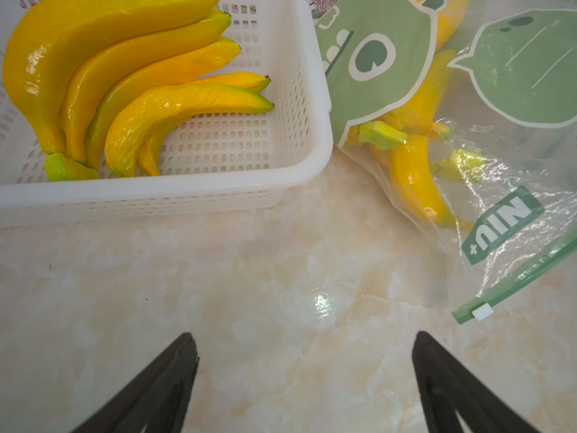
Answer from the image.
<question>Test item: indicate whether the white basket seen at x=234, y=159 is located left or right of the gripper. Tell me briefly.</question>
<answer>Measured against the claw, the white basket seen at x=234, y=159 lies left.</answer>
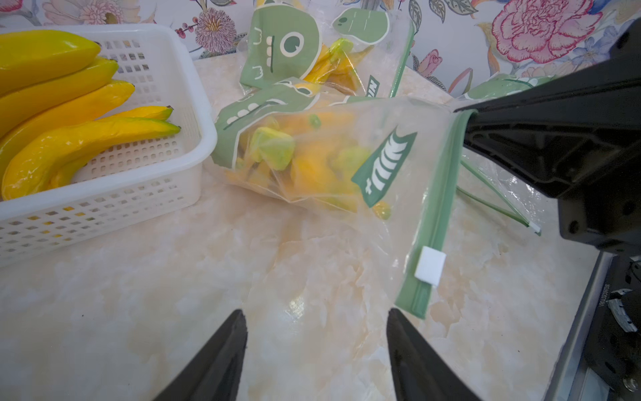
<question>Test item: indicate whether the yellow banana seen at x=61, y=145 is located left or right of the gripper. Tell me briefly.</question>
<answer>Measured against the claw, the yellow banana seen at x=61, y=145 lies left.</answer>
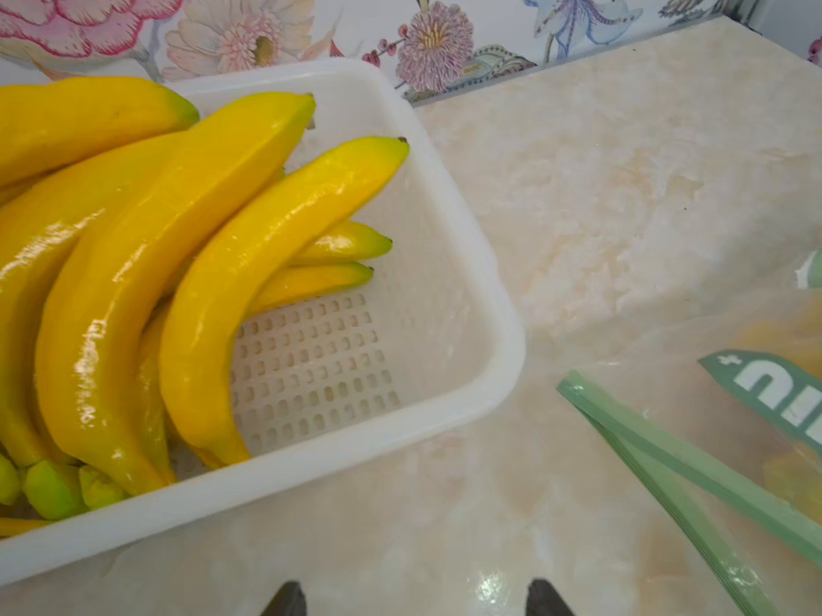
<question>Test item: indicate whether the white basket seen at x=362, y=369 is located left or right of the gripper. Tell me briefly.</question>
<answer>Measured against the claw, the white basket seen at x=362, y=369 lies left.</answer>
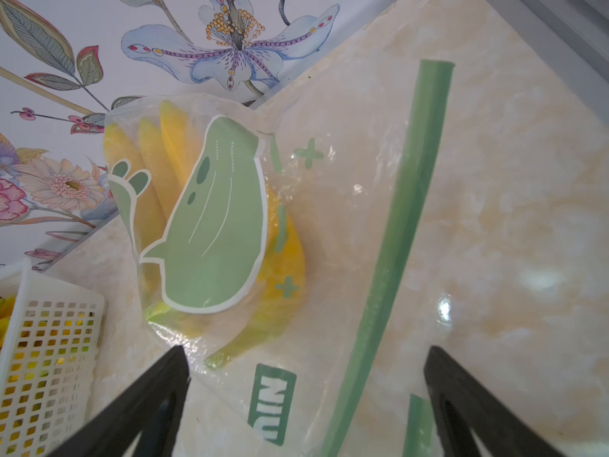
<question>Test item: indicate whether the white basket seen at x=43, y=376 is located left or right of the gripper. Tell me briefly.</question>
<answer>Measured against the claw, the white basket seen at x=43, y=376 lies left.</answer>
